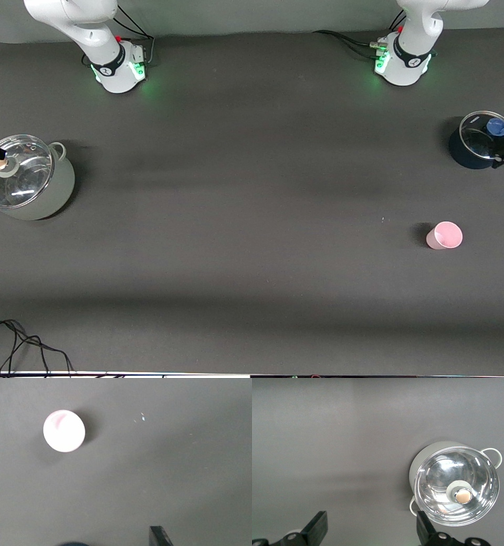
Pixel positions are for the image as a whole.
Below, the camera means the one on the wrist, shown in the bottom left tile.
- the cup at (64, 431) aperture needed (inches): 3.4
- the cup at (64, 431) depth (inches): 21.1
